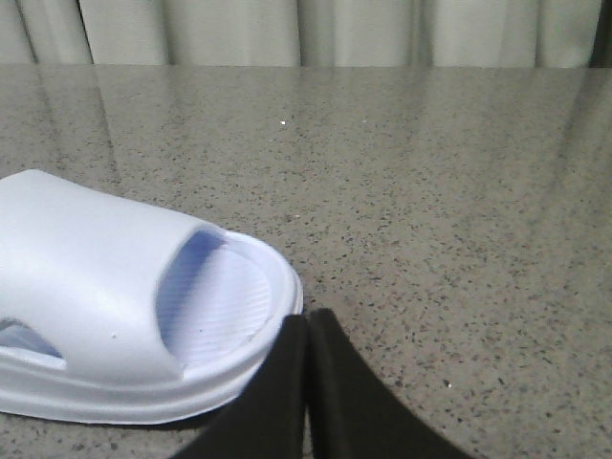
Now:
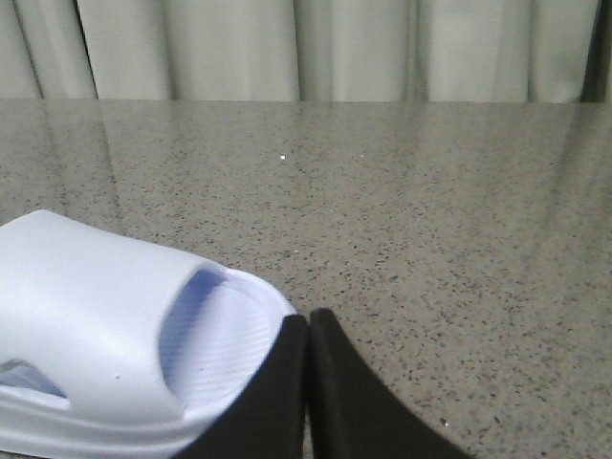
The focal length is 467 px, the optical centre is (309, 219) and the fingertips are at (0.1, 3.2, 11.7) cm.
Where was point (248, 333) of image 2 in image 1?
[248, 295]
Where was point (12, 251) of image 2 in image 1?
[4, 210]
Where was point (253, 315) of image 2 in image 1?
[254, 277]
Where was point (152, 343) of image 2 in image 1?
[149, 305]
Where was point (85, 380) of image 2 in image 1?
[81, 339]
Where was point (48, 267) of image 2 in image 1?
[41, 226]
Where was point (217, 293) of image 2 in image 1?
[216, 255]
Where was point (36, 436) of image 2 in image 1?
[33, 396]
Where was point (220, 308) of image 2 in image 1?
[219, 270]
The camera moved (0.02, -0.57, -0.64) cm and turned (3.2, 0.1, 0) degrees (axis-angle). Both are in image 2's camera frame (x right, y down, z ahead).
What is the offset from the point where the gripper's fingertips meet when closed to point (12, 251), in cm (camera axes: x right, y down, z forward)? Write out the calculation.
In image 1: (4, 210)
Lens distortion: small
Corrected for the turn = (4, 210) rotated by (-3.2, -0.1, 0) degrees = (3, 236)
Shift in y = 236 - 251 = -15 px
Pixels from centre = 236 - 219 = 17 px
Depth = (focal length * move down - pixels from centre * move ahead) / shift = (467 * (-0.57) - 17 * (-0.64)) / (-15) = (-266.19 - (-10.88)) / (-15) = -255.31 / (-15) = 17.0 cm
Right of the camera = (x - centre x) * depth / focal length = (12 - 309) * 17.0 / 467 = -10.8 cm
Down from the camera = (y - centre y) * depth / focal length = (251 - 219) * 17.0 / 467 = 1.2 cm
From the fingertips = (right, down, depth) - fingertips = (-10.8, 1.2, 17.0) - (0.1, 3.2, 11.7) = (-10.9, -2.0, 5.3) cm
Between the fingers? no
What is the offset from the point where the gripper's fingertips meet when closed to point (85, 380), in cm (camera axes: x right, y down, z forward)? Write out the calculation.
In image 1: (81, 339)
Lens distortion: small, but the point shifts too little to triangulate reliably
Depth by eye ≈ 15.1 cm
Right of the camera = (x - centre x) * depth / focal length = (85 - 309) * 15.1 / 467 = -7.2 cm
Down from the camera = (y - centre y) * depth / focal length = (380 - 219) * 15.1 / 467 = 5.2 cm
From the fingertips = (right, down, depth) - fingertips = (-7.2, 5.2, 15.1) - (0.1, 3.2, 11.7) = (-7.3, 2.0, 3.4) cm
Between the fingers? no
